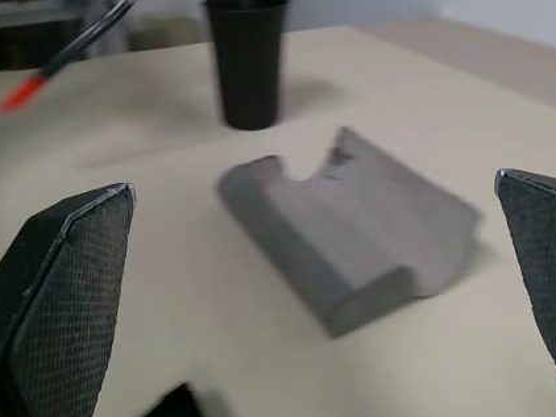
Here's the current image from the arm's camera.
How far back from the lens is the spot at pixel (374, 38)?
[A] 77.4cm
[B] 34.7cm
[C] 51.9cm
[D] 115.6cm
=> [A] 77.4cm
What's the extra depth of the spot at pixel (380, 151) beyond the spot at pixel (290, 278)?
[A] 35.5cm
[B] 7.6cm
[C] 76.9cm
[D] 16.4cm
=> [B] 7.6cm
How much distance separates the camera from the spot at pixel (113, 309)?
[A] 4.7cm
[B] 2.5cm
[C] 8.7cm
[D] 16.2cm
=> [C] 8.7cm
What's the camera depth reading for the spot at pixel (374, 222)?
[A] 35.6cm
[B] 21.6cm
[C] 58.8cm
=> [A] 35.6cm
Estimate depth: the spot at pixel (369, 211).
[A] 36.8cm
[B] 18.5cm
[C] 9.3cm
=> [A] 36.8cm
